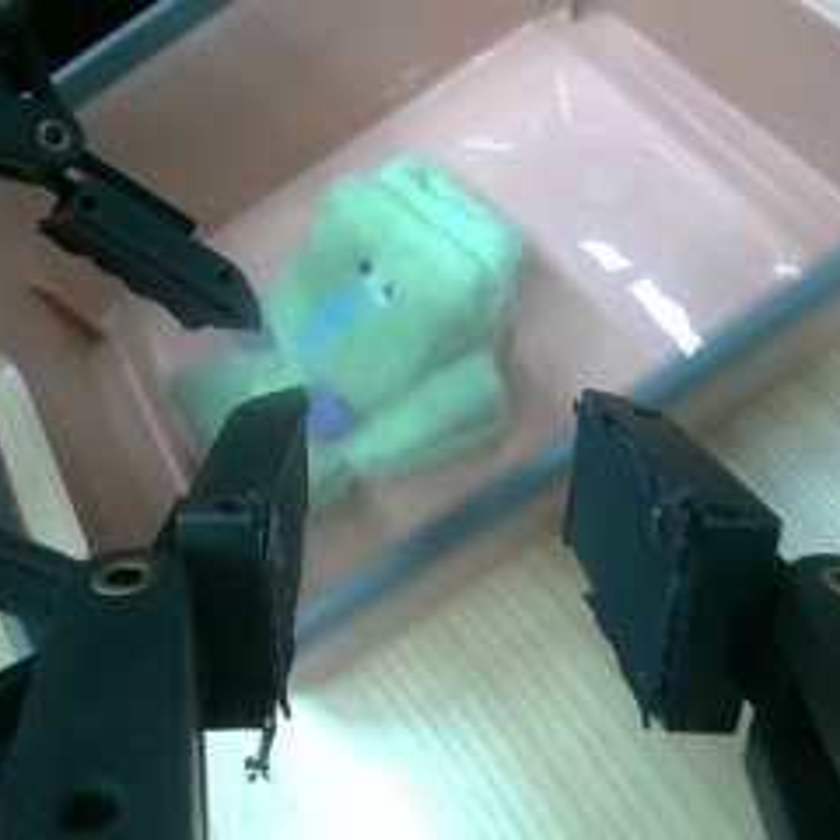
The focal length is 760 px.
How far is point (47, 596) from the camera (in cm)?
11.7
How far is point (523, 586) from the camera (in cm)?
22.7
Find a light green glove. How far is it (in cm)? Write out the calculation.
Position in the image: (397, 334)
Edge pixels: (282, 274), (485, 440)
Size in the image = √((485 - 282)² + (440 - 274)²) = 262 px
True size ≈ 8.1 cm
Distance from the camera = focal length × true size / size in the image = 760 × 8.1 / 262 = 23.5 cm
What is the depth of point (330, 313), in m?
0.23
